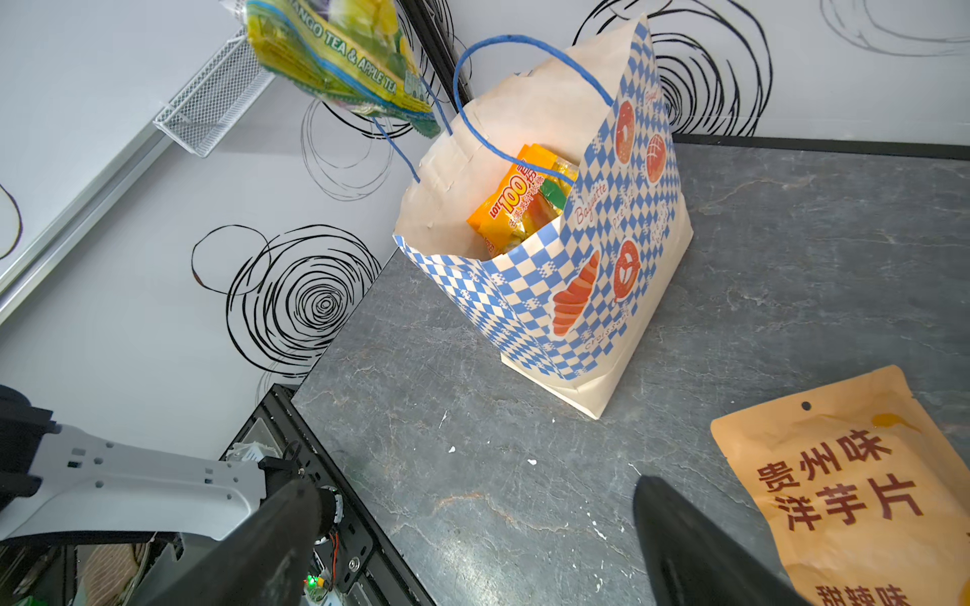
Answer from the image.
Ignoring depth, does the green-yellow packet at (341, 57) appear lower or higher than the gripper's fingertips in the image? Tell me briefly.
The green-yellow packet at (341, 57) is higher in the image.

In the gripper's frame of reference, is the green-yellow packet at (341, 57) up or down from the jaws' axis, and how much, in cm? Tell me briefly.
You'd move 11cm up.

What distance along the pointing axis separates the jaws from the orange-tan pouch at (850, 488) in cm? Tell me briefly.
Estimated 12cm.

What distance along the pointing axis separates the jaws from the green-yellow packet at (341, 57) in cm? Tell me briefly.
Estimated 14cm.

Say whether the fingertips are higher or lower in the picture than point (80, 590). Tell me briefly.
In the picture, the fingertips appear higher than point (80, 590).

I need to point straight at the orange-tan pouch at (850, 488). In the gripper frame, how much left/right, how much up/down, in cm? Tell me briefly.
Move the gripper 31cm right and 17cm down.

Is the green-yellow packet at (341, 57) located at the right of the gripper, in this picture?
no

